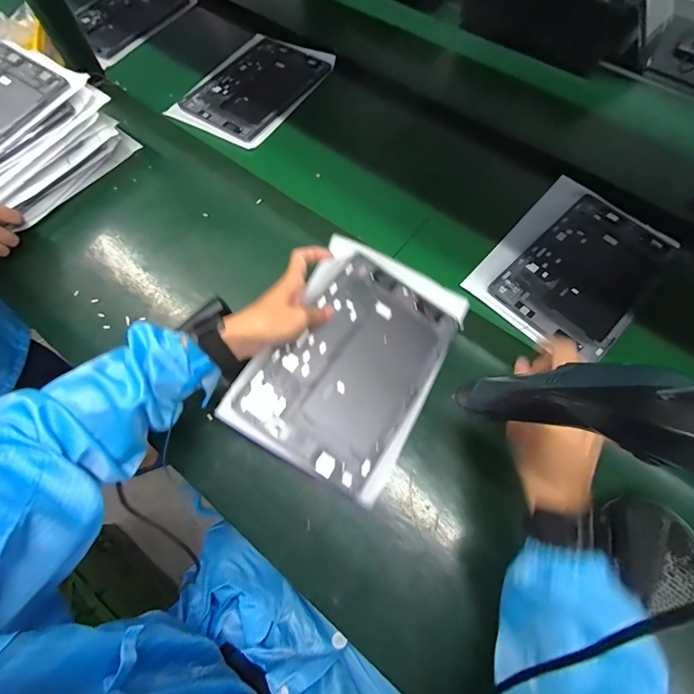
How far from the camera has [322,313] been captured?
44.0 cm

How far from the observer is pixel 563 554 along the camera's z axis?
27.4 cm

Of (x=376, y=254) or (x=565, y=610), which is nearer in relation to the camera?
(x=565, y=610)

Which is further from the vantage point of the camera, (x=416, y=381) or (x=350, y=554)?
(x=416, y=381)

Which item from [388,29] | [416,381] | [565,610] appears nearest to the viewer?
[565,610]

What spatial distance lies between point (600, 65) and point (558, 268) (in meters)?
0.508

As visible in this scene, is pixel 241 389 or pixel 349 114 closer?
pixel 241 389

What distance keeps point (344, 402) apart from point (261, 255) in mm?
274

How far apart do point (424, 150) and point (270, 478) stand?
1.846 ft

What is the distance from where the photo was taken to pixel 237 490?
41.4 centimetres

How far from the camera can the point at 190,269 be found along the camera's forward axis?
54.4 cm

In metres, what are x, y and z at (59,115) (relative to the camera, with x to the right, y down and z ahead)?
(-0.418, -0.337, 0.531)

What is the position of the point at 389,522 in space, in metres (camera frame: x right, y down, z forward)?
(0.046, 0.191, 0.398)

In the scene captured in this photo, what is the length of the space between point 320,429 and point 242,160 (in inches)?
18.73

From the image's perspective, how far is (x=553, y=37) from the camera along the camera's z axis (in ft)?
2.349

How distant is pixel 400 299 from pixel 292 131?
0.407 m

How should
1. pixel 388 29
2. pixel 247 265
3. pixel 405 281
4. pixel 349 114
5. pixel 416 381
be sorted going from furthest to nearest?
1. pixel 388 29
2. pixel 349 114
3. pixel 247 265
4. pixel 405 281
5. pixel 416 381

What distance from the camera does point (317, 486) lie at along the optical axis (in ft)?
1.364

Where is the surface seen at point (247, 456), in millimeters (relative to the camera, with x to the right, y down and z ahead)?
(-117, 129, 430)

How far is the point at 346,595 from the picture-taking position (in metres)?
0.378

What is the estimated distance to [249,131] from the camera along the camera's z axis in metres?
0.641

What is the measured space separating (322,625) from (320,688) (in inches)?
2.42

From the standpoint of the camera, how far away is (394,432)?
1.343ft
